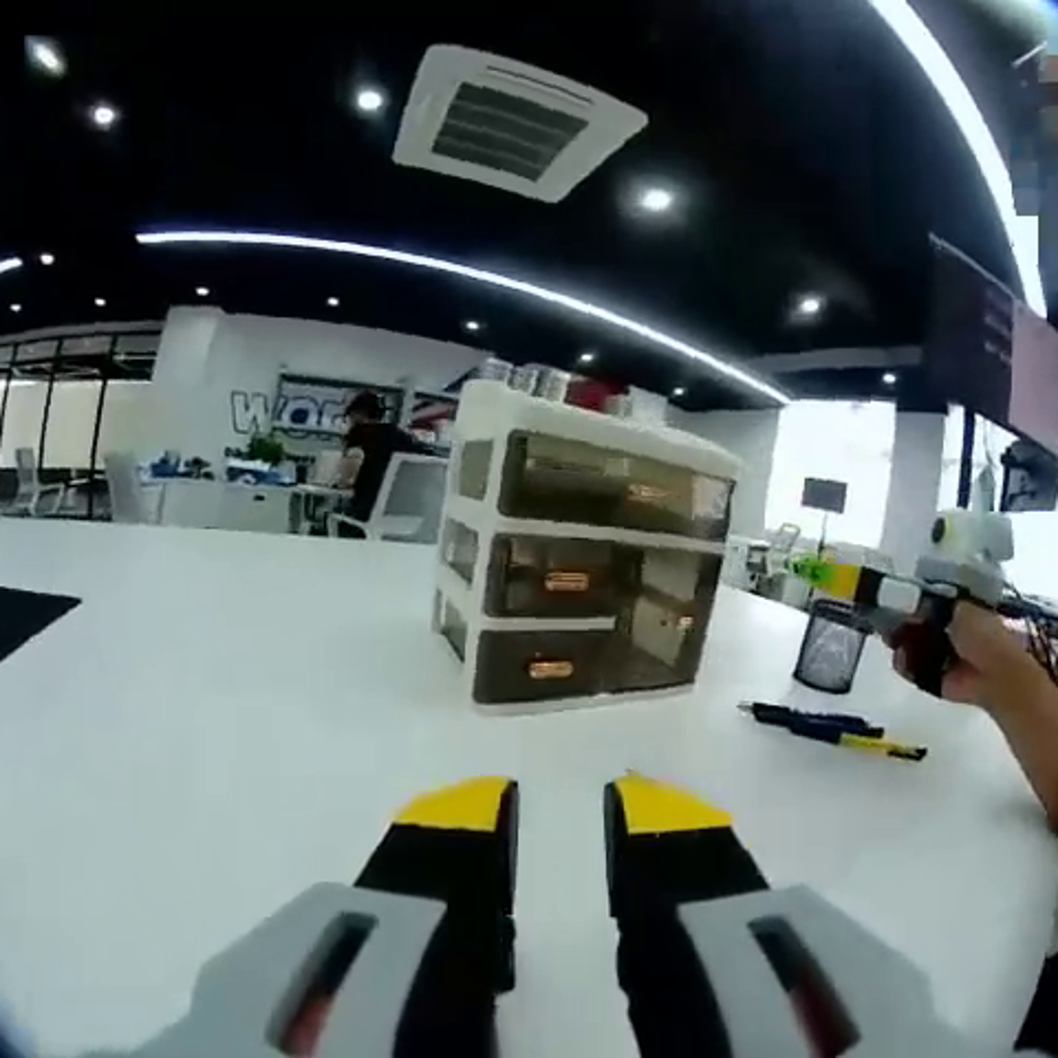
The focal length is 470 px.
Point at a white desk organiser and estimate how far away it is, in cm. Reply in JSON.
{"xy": [585, 519], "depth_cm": 34.0}
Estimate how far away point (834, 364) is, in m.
3.872
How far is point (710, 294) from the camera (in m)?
3.415
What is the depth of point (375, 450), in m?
2.184
